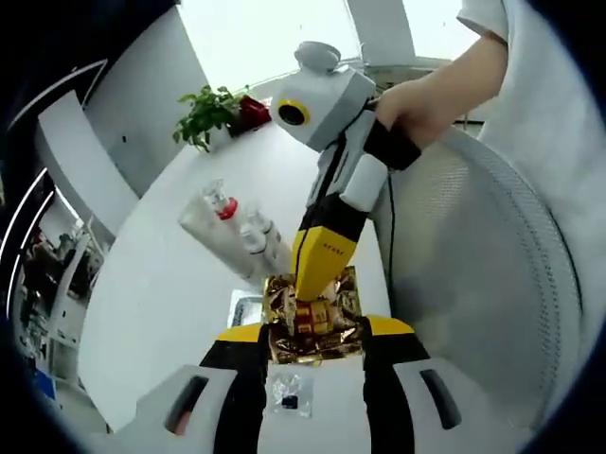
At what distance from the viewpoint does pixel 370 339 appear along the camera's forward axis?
0.078 metres

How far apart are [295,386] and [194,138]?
1031mm

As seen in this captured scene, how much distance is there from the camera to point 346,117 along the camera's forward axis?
0.131 meters

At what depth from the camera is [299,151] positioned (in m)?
0.614

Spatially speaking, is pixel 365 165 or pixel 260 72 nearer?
pixel 365 165

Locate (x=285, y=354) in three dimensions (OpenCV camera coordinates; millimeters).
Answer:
(-14, 80, 108)

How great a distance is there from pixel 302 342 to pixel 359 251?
9.24 inches

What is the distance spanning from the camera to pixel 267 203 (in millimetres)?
477

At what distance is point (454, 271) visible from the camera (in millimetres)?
200

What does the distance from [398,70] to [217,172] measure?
81.60 inches

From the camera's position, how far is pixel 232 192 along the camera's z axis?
1.848 ft

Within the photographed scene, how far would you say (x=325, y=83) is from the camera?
11.6cm

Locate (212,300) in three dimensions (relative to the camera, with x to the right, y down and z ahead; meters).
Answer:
(-0.182, 0.141, 0.337)

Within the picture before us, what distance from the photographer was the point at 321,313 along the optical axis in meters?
0.119

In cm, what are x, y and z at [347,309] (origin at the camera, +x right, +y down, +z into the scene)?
(2.5, 5.3, 11.9)

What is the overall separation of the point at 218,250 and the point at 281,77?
2.323 m

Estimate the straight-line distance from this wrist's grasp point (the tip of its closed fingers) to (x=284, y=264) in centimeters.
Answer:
21.1

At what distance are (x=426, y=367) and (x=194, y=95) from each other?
119.7 cm

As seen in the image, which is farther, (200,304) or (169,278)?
(169,278)

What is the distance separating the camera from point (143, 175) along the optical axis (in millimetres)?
2435

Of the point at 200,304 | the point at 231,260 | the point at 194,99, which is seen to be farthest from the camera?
the point at 194,99

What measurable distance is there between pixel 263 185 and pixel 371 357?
1.701 ft

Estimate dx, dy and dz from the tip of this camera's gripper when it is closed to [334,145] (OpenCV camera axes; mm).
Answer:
(25, -119, 33)

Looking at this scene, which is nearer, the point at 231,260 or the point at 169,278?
the point at 231,260

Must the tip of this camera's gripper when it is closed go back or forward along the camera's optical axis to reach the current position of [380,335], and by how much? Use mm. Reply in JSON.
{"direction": "back", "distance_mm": 44}

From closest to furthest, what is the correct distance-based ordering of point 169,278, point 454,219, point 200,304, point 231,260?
point 454,219 → point 231,260 → point 200,304 → point 169,278

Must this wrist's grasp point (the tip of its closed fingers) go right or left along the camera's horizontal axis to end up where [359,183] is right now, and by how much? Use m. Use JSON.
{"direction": "right", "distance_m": 0.033}
